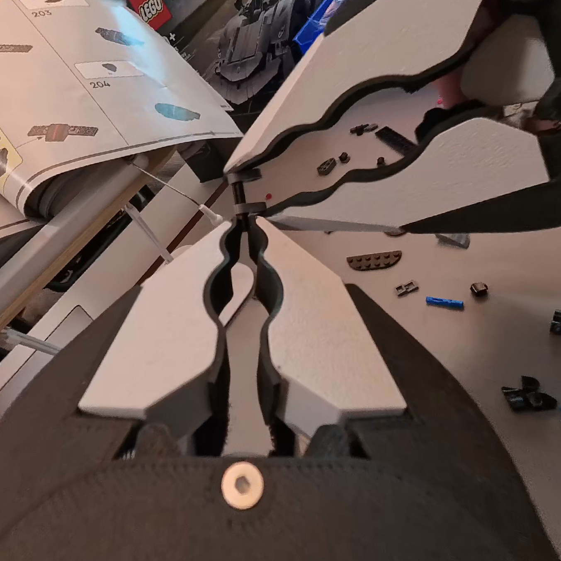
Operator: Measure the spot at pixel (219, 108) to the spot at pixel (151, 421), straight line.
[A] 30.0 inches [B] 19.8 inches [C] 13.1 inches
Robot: C
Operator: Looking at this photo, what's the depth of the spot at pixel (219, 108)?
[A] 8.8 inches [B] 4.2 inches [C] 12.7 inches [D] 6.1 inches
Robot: C
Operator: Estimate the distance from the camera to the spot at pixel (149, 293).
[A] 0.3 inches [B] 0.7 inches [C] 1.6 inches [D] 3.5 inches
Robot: D
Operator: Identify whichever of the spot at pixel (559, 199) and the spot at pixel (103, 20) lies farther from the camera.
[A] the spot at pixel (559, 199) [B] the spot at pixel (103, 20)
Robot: B
